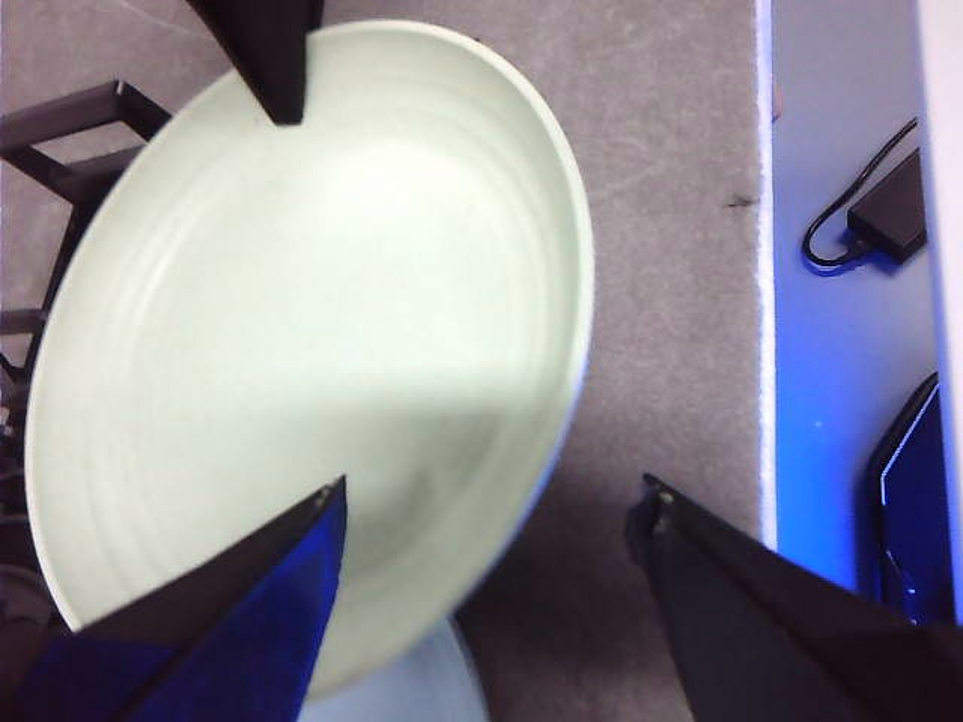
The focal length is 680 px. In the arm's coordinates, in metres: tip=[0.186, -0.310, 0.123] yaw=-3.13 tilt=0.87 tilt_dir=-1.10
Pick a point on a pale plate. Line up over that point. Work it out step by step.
Pale plate: pixel (349, 292)
Going straight down, the gripper lands at: (505, 504)
Error right in the image ≈ -0.062 m
Error up in the image ≈ 0.074 m
Image right, in the arm's axes = (cos(yaw), sin(yaw)) = (cos(-3.13), sin(-3.13)) = (-1.000, -0.012)
Image up, in the arm's axes = (-sin(yaw), cos(yaw)) = (0.012, -1.000)
Move = error right · image right + error up · image up = -0.062 · (-1.000, -0.012) + 0.074 · (0.012, -1.000) = (0.063, -0.073) m
Goal = tip + move = (0.186, -0.310) + (0.063, -0.073) = (0.249, -0.383) m
Distance to move = √(0.063² + (-0.073)²) = 0.096 m
Lined up already (within 0.02 m)? 0.096 ≥ 0.02, so no
